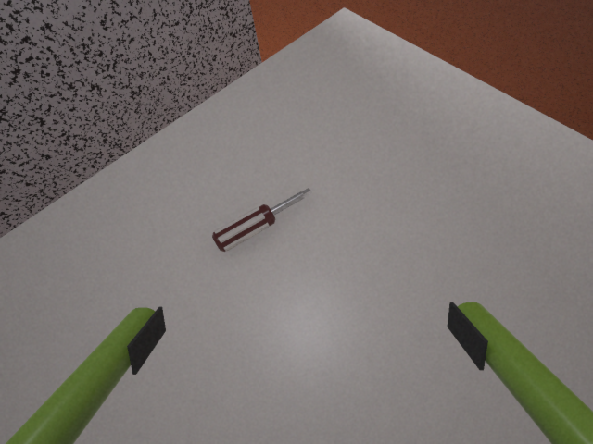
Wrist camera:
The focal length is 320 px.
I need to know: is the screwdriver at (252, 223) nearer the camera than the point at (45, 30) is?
Yes.

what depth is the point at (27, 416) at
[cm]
29.4 centimeters.

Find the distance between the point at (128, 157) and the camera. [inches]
16.6 inches.

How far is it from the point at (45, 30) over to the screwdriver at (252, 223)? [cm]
51.4 centimeters.

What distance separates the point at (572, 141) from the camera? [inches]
14.8 inches.

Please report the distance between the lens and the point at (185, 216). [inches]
14.7 inches.

